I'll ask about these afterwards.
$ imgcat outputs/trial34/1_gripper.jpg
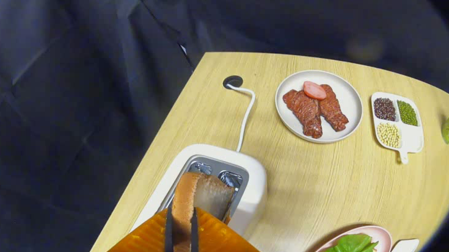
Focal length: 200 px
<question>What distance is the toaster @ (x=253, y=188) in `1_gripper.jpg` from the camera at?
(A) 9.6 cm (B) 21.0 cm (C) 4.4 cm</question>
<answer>B</answer>
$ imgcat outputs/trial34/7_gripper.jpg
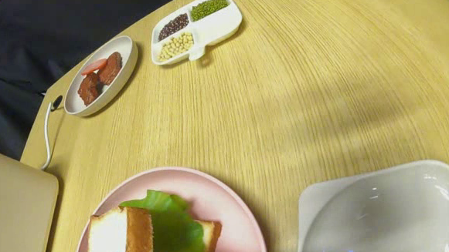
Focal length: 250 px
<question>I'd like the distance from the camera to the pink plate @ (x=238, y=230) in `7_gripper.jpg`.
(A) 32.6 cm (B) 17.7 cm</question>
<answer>B</answer>
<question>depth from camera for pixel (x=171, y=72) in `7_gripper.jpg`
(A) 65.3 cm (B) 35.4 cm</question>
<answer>B</answer>
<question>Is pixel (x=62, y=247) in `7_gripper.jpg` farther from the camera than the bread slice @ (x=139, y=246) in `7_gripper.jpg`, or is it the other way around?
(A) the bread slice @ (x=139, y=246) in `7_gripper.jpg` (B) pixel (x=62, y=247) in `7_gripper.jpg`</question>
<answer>B</answer>
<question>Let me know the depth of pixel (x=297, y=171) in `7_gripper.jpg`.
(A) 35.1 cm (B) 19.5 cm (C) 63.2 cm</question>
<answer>B</answer>
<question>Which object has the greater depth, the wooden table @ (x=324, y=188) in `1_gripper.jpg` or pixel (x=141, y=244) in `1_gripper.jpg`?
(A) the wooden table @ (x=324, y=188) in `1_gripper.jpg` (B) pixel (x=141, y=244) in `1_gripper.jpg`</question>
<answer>A</answer>
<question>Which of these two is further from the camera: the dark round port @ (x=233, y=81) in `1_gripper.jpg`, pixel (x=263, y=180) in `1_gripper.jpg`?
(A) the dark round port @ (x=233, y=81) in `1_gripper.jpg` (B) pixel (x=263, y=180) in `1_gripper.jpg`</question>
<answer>A</answer>
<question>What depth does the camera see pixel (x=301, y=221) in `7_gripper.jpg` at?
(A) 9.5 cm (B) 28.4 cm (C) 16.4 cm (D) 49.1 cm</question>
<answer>C</answer>
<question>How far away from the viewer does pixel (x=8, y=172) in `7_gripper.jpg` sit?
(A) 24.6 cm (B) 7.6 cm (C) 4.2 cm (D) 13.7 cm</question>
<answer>A</answer>
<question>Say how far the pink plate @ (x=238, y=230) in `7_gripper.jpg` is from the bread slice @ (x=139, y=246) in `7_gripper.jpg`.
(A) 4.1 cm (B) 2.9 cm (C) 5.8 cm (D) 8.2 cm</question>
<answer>D</answer>
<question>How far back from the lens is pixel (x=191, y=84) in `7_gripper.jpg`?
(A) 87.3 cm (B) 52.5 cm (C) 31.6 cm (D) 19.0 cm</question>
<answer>C</answer>
